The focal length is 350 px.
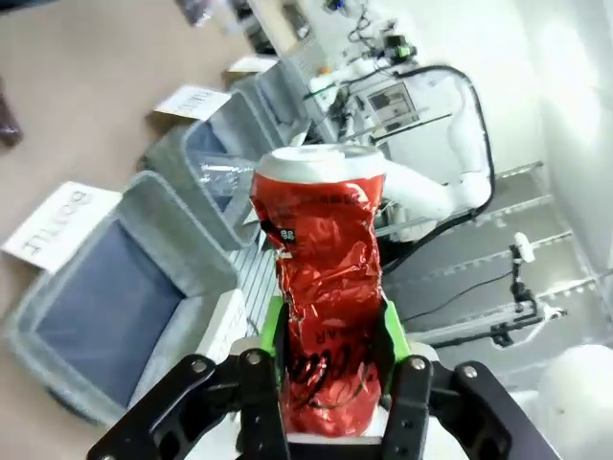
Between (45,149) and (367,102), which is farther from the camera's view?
(367,102)

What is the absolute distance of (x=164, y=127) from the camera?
0.595m

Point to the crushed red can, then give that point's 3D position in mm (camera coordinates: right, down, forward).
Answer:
(326, 287), at (7, 20, 132)

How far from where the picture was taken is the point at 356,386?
5.45 inches

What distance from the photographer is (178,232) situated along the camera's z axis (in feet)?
1.626

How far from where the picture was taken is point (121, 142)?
497mm

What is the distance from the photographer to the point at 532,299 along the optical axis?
75.2cm

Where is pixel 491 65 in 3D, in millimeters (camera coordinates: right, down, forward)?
(1864, -1709, 2858)

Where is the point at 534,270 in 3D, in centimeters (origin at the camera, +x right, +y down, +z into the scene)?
(216.4, 33.3, 279.0)

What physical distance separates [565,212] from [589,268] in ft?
2.506

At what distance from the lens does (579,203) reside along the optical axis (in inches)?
104.53

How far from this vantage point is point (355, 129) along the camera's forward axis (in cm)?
251.0

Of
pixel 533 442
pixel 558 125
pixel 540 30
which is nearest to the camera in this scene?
pixel 533 442

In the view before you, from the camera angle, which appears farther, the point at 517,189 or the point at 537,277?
the point at 517,189

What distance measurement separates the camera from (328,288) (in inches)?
5.21

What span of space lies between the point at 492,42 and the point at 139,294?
3.636 m

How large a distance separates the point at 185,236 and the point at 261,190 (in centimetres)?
40.4

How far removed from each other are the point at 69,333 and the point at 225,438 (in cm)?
30.6
